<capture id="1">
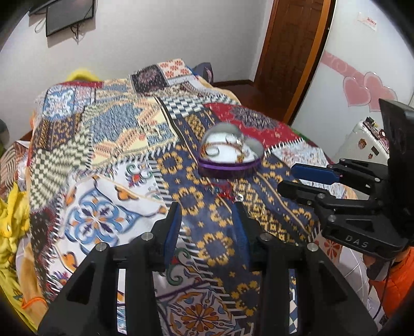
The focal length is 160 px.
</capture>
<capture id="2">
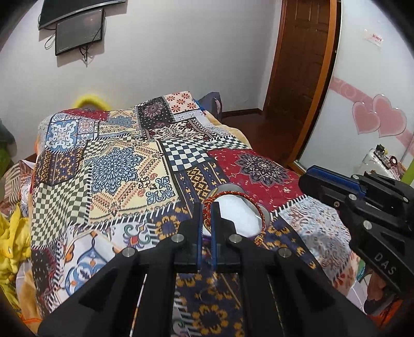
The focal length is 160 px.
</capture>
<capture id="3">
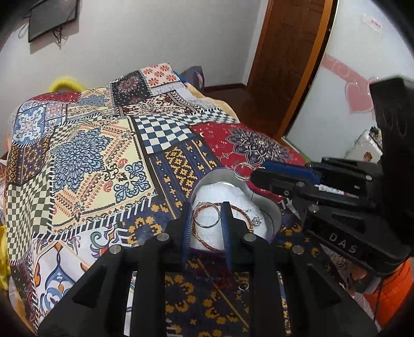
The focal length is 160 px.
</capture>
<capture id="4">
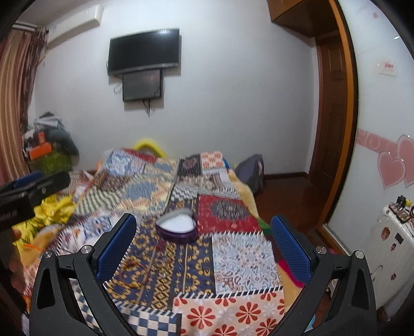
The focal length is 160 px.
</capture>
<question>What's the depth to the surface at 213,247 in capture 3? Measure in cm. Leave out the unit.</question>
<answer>13.0</answer>
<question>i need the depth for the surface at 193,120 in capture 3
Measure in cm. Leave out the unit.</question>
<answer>31.8</answer>
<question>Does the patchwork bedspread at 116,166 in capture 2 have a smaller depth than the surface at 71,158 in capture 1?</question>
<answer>no</answer>
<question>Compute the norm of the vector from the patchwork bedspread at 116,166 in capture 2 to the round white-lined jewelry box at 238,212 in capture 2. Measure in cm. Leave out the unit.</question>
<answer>25.4</answer>
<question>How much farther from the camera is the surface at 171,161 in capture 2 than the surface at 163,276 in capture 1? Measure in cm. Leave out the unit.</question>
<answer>20.1</answer>
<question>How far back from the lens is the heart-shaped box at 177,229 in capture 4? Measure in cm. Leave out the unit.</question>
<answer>34.4</answer>
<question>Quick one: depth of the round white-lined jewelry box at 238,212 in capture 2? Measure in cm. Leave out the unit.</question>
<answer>21.8</answer>
